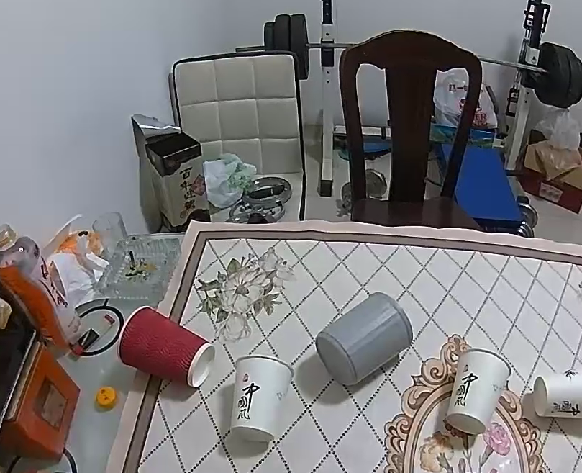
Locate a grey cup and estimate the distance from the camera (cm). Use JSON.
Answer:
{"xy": [363, 344], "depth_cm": 51.8}

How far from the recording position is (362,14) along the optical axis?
2.06 metres

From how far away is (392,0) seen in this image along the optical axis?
199.1cm

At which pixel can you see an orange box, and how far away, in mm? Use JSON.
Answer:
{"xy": [38, 410], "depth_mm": 455}

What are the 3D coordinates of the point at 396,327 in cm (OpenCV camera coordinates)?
(13.3, 11.0, 53.8)

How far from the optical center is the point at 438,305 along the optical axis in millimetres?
652

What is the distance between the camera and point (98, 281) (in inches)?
28.16

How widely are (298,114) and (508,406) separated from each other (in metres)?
1.14

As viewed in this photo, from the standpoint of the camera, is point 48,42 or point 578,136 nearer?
point 48,42

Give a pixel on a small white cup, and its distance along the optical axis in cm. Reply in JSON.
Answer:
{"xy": [570, 391], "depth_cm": 46.3}

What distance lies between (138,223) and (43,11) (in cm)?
66.7

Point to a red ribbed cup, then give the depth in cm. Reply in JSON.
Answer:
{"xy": [164, 345], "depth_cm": 53.5}

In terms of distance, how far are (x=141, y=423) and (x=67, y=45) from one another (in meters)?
0.78

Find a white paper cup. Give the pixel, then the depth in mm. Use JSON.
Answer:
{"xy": [258, 407], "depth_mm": 475}

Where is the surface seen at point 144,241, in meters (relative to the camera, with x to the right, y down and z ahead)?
(-0.268, 0.002, 0.786)

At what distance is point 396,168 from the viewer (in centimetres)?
136.2

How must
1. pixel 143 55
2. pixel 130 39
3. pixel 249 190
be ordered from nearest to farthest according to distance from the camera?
1. pixel 130 39
2. pixel 143 55
3. pixel 249 190

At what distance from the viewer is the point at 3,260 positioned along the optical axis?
1.670ft

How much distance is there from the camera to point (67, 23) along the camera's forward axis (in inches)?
31.34

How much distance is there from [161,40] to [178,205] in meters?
0.58

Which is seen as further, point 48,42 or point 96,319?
point 48,42

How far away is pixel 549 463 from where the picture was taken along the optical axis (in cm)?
44.4
